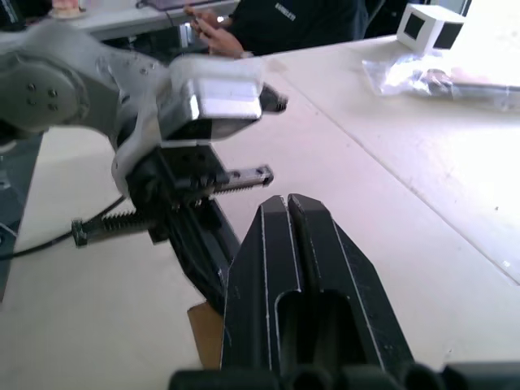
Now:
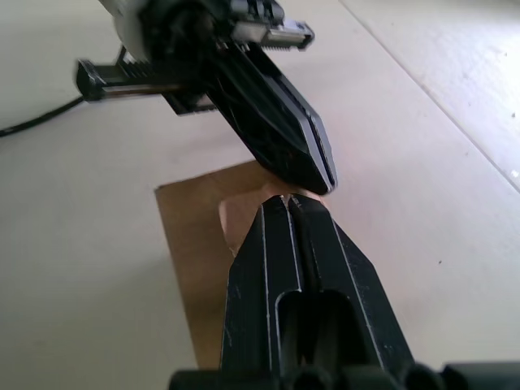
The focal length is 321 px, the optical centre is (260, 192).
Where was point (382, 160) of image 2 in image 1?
[382, 259]
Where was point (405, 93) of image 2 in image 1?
[396, 195]
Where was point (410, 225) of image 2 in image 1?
[414, 321]
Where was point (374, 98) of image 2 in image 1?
[370, 203]
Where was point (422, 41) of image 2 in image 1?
[406, 148]
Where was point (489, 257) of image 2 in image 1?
[494, 349]
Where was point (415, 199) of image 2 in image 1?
[416, 295]
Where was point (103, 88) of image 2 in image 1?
moved
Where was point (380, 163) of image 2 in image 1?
[380, 263]
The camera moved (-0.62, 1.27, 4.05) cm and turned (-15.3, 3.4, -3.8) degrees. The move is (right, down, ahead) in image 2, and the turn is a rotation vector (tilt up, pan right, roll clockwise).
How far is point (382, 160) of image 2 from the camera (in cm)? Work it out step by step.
Same point in image 1: (382, 259)
Lens distortion: small
Corrected for the turn = (382, 259) rotated by (15.3, -3.4, 3.8) degrees = (356, 179)
Shift in x = 356 − 382 = -26 px
Pixels from centre = 356 − 260 = 96 px
Depth = (focal length × move right − pixels from centre × move ahead) / shift = (321 × (-0.62) − 96 × 4.05) / (-26) = (-199.02 − 388.8) / (-26) = -587.82 / (-26) = 22.6 cm
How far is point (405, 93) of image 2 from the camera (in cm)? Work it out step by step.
Same point in image 1: (396, 195)
Lens distortion: small
Corrected for the turn = (396, 195) rotated by (15.3, -3.4, 3.8) degrees = (380, 117)
Shift in x = 380 − 405 = -25 px
Pixels from centre = 380 − 260 = 120 px
Depth = (focal length × move right − pixels from centre × move ahead) / shift = (321 × (-0.62) − 120 × 4.05) / (-25) = (-199.02 − 486) / (-25) = -685.02 / (-25) = 27.4 cm
